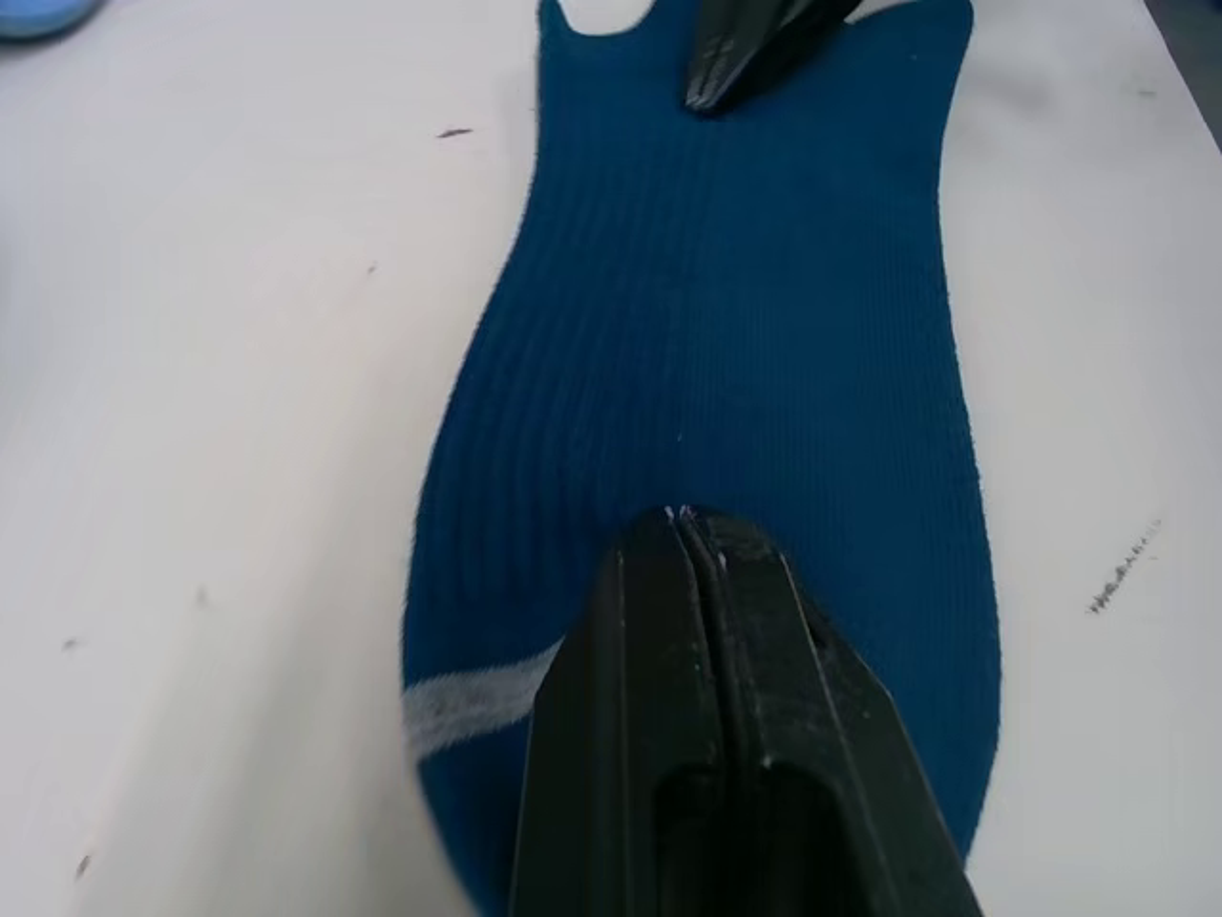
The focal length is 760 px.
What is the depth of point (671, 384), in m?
0.111
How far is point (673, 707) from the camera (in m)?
0.060
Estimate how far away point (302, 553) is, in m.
0.105
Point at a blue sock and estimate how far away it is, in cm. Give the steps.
Location: (715, 329)
Opposite edges: (434, 456), (972, 456)
Size in the image = 972 - 434 = 538 px
True size ≈ 7.9 cm
Depth = focal length · true size / size in the image = 760 · 7.9 / 538 = 11.2 cm
